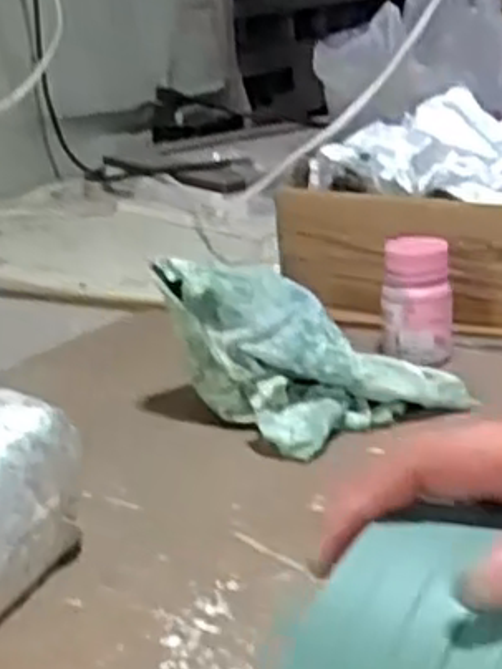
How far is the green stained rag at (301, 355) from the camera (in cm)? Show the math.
Endpoints: (166, 257), (434, 413)
True size ≈ 23.1 cm
Size in the image = √((434 - 166)² + (413 - 257)²) = 310 px
Focal length ≈ 1040 px
Depth = focal length · true size / size in the image = 1040 · 23.1 / 310 = 77.5 cm
